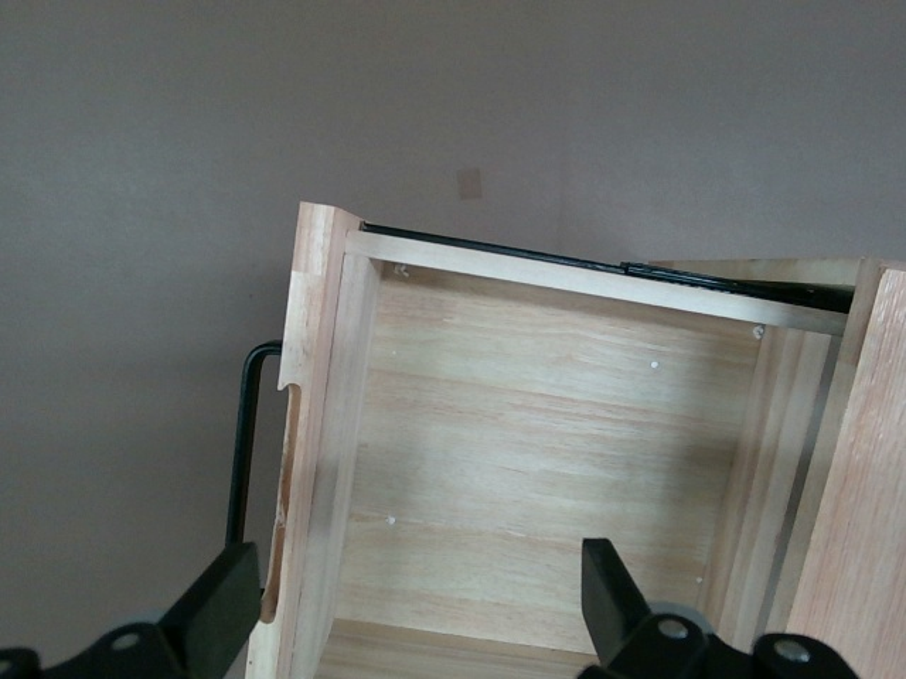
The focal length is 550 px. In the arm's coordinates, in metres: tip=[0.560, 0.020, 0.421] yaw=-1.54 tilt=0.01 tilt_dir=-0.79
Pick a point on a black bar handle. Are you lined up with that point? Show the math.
Black bar handle: at (245, 440)
Going straight down, the gripper lands at: (435, 372)
Gap right in the picture ~ -0.116 m
Gap up in the picture ~ -0.029 m
Picture right, in the arm's axes = (cos(yaw), sin(yaw)) = (cos(-1.54), sin(-1.54)) = (0.031, -1.000)
Picture up, in the arm's axes = (-sin(yaw), cos(yaw)) = (1.000, 0.031)
Move = gap right * picture right + gap up * picture up = -0.116 * (0.031, -1.000) + (-0.029) * (1.000, 0.031) = (-0.033, 0.115) m
Goal = tip + move = (0.560, 0.020) + (-0.033, 0.115) = (0.527, 0.135) m
Distance to move = sqrt((-0.033)**2 + 0.115**2) = 0.120 m
Lined up (within 0.02 m)? 0.120 >= 0.02, so no
